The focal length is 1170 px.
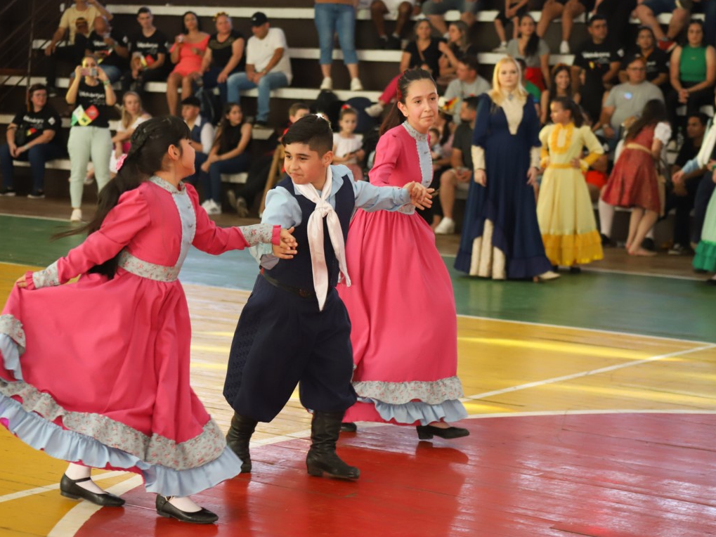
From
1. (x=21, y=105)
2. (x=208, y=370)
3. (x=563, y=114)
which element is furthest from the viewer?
(x=21, y=105)

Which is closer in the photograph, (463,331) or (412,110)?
(412,110)

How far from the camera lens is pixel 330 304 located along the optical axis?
4300mm

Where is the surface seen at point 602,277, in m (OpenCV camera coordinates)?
(2.15, 0.08, 10.28)

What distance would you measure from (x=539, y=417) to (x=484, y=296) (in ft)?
12.4

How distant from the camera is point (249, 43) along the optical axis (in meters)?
15.3

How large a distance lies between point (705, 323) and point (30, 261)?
546 cm

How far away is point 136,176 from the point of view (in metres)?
3.88

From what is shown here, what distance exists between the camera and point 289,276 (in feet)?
13.9

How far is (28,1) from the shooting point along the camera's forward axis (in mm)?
18180

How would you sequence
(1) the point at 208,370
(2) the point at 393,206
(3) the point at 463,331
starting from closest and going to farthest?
(2) the point at 393,206 → (1) the point at 208,370 → (3) the point at 463,331

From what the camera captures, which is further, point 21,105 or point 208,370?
point 21,105

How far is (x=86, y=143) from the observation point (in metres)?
13.0

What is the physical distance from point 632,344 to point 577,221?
11.3ft

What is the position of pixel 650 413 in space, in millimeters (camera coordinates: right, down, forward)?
(1373, 681, 5506)

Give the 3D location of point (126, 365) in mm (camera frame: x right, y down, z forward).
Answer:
(-728, 307, 3686)

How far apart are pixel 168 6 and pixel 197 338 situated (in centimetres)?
1145

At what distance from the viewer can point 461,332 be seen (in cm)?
751

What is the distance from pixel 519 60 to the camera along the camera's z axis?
13.0 meters

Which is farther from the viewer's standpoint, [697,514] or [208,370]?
[208,370]

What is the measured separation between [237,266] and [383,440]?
559 centimetres

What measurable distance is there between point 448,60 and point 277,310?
10067 mm

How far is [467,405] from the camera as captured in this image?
5557 millimetres
